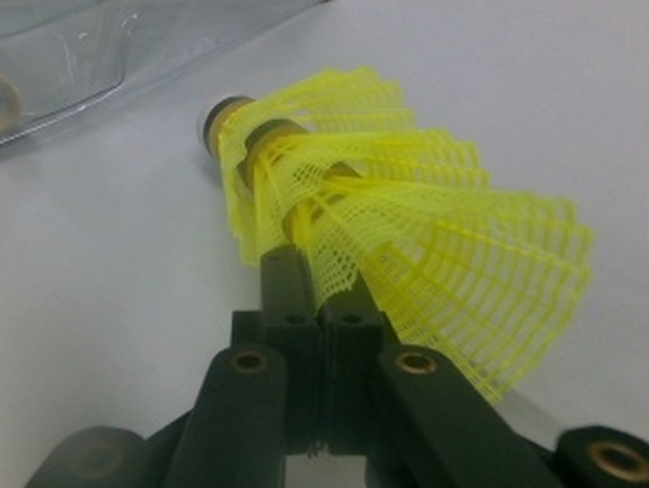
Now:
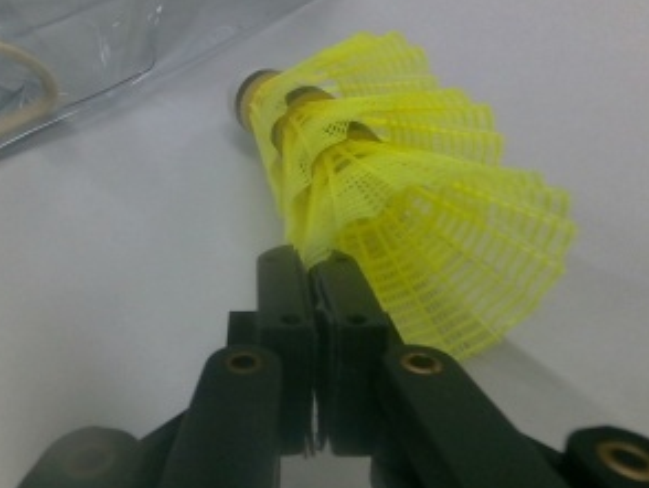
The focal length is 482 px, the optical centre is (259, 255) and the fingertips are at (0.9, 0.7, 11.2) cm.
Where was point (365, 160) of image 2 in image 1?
[348, 200]
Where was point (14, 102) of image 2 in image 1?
out of view
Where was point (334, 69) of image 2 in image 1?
[306, 100]
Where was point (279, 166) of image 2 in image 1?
[249, 207]
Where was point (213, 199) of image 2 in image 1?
[178, 230]
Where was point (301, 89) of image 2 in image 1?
[272, 122]
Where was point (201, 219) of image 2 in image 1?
[165, 251]
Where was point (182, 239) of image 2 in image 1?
[143, 271]
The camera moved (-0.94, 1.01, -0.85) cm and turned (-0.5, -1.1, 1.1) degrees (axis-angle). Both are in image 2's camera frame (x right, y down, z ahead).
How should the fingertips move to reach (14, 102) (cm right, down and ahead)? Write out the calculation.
Same point in image 1: out of view, so can't triangulate
Estimated depth ≈ 23.7 cm
Right of the camera ≈ -12.2 cm
Down from the camera ≈ -7.6 cm
Offset = (right, down, depth) - fingertips = (-12.2, -7.6, 23.7) - (0.9, 0.7, 11.2) = (-13.1, -8.3, 12.5) cm
Between the fingers? no
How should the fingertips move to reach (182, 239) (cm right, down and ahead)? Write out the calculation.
Same point in image 1: (143, 271)
Lens distortion: small
Corrected for the turn = (143, 271) rotated by (0.5, 1.1, -1.1) degrees = (153, 269)
Shift in y = 269 - 239 = 30 px
Pixels from centre = 269 - 255 = 14 px
Depth = (focal length * move down - pixels from centre * move ahead) / shift = (482 * 1.01 - 14 * (-0.85)) / 30 = (486.82 - (-11.9)) / 30 = 498.72 / 30 = 16.6 cm
Right of the camera = (x - centre x) * depth / focal length = (182 - 259) * 16.6 / 482 = -2.7 cm
Down from the camera = (y - centre y) * depth / focal length = (239 - 255) * 16.6 / 482 = -0.6 cm
Offset = (right, down, depth) - fingertips = (-2.7, -0.6, 16.6) - (0.9, 0.7, 11.2) = (-3.6, -1.3, 5.4) cm
Between the fingers? no
